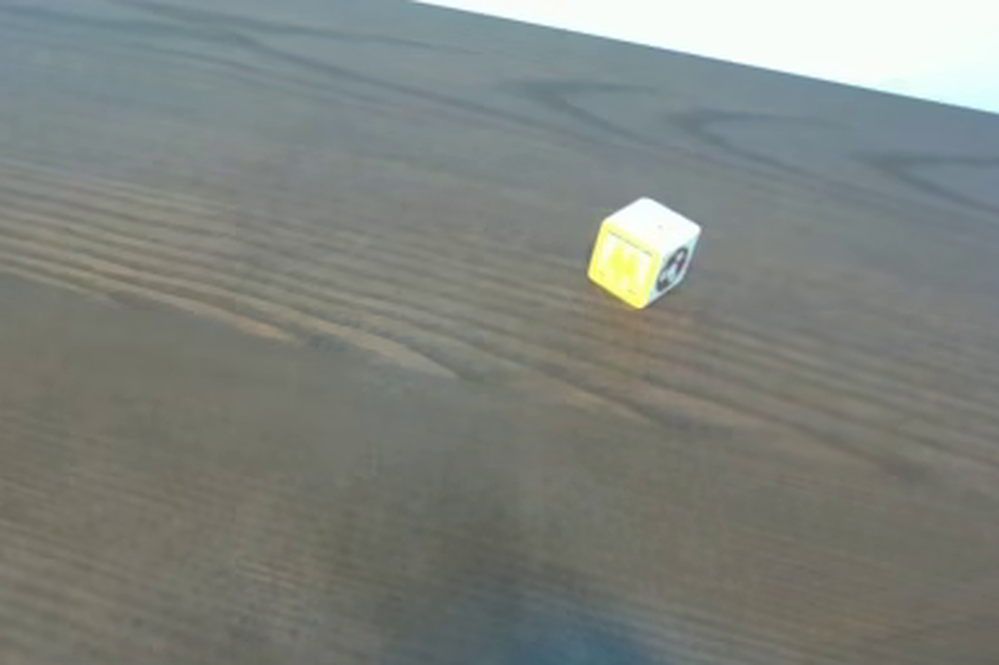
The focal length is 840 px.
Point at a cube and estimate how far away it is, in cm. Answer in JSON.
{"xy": [645, 239], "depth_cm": 34.0}
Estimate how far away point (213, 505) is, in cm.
26.8
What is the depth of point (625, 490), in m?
0.289
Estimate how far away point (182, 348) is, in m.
0.313
